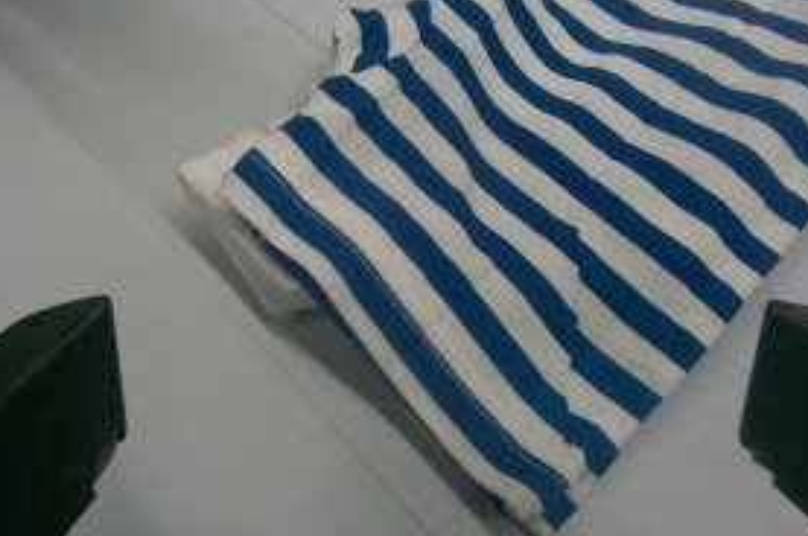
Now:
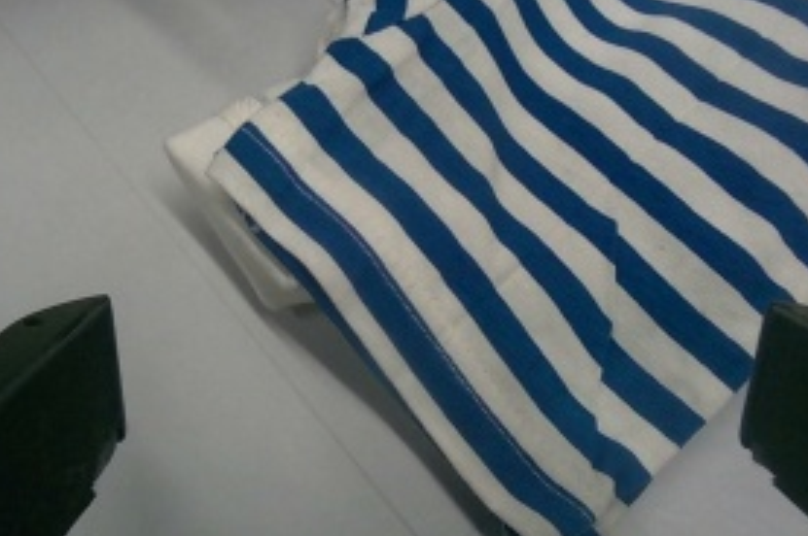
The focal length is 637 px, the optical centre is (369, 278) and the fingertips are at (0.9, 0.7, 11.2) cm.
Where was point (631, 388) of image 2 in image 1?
[597, 373]
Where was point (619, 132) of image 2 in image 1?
[578, 153]
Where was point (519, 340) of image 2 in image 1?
[496, 333]
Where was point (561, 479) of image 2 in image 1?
[538, 452]
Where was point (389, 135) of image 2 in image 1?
[376, 158]
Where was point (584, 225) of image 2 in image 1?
[550, 233]
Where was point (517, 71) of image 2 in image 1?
[487, 102]
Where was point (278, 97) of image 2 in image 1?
[278, 127]
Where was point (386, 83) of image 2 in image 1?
[373, 113]
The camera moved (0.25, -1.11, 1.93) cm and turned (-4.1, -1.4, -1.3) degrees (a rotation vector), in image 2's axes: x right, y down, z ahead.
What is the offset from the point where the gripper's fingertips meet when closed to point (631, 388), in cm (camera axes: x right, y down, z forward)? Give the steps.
Same point in image 1: (597, 373)
Lens distortion: small
With the camera's turn undone = (597, 373) rotated by (4.1, 1.4, 1.3) degrees = (611, 333)
Shift in y = 333 − 388 = -55 px
Pixels from centre = 333 − 278 = 55 px
Depth = (focal length × move down − pixels from centre × move ahead) ÷ shift = (637 × (-1.11) − 55 × 1.93) ÷ (-55) = (-707.07 − 106.15) ÷ (-55) = -813.22 ÷ (-55) = 14.8 cm
Right of the camera = (x − centre x) × depth ÷ focal length = (631 − 369) × 14.8 ÷ 637 = 6.1 cm
Down from the camera = (y − centre y) × depth ÷ focal length = (388 − 278) × 14.8 ÷ 637 = 2.6 cm
From the fingertips = (right, down, depth) − fingertips = (6.1, 2.6, 14.8) − (0.9, 0.7, 11.2) = (5.2, 1.9, 3.6) cm
Between the fingers? no
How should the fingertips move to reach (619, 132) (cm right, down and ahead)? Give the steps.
Same point in image 1: (578, 153)
Lens distortion: small
With the camera's turn undone = (578, 153) rotated by (4.1, 1.4, 1.3) degrees = (602, 109)
Shift in y = 109 − 132 = -23 px
Pixels from centre = 109 − 278 = -169 px
Depth = (focal length × move down − pixels from centre × move ahead) ÷ shift = (637 × (-1.11) − (-169) × 1.93) ÷ (-23) = (-707.07 − (-326.17)) ÷ (-23) = -380.9 ÷ (-23) = 16.6 cm
Right of the camera = (x − centre x) × depth ÷ focal length = (619 − 369) × 16.6 ÷ 637 = 6.5 cm
Down from the camera = (y − centre y) × depth ÷ focal length = (132 − 278) × 16.6 ÷ 637 = -3.8 cm
From the fingertips = (right, down, depth) − fingertips = (6.5, -3.8, 16.6) − (0.9, 0.7, 11.2) = (5.6, -4.5, 5.4) cm
Between the fingers? no
